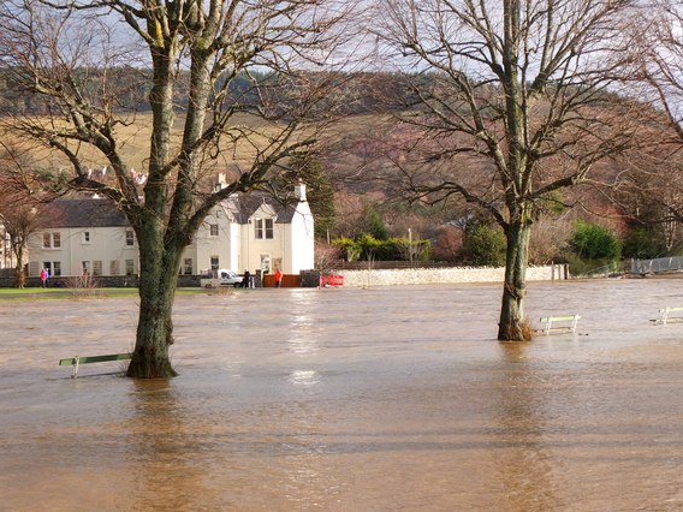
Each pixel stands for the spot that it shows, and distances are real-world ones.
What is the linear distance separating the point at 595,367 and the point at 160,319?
379 inches

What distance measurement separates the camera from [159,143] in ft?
63.4

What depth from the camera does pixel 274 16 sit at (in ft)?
62.6

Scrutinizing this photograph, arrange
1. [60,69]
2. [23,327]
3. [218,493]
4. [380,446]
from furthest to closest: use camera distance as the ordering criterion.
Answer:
[23,327]
[60,69]
[380,446]
[218,493]

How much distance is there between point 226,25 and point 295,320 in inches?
815

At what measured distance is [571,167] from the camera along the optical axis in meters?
31.5

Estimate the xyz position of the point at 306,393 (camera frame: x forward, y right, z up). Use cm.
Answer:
(1763, -67, -259)

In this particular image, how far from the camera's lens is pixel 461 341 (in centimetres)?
2807

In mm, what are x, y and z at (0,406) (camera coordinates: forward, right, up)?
(16899, -6177, -2735)

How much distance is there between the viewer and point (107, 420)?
1507cm

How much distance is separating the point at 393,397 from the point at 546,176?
648 inches

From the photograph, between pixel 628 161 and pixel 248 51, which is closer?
pixel 248 51

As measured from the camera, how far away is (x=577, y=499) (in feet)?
31.7

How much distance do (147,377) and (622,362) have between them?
1082 cm

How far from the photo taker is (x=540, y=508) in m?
9.40

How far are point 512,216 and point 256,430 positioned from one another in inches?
540

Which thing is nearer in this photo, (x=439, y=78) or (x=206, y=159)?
(x=206, y=159)

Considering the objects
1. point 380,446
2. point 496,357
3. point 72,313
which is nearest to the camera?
point 380,446

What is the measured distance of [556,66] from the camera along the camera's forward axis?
25.5 m

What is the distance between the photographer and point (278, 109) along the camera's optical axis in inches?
750

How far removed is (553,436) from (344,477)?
11.7ft

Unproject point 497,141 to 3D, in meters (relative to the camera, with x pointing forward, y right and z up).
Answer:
(25.33, 4.20, 3.10)

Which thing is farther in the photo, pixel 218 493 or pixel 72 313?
pixel 72 313
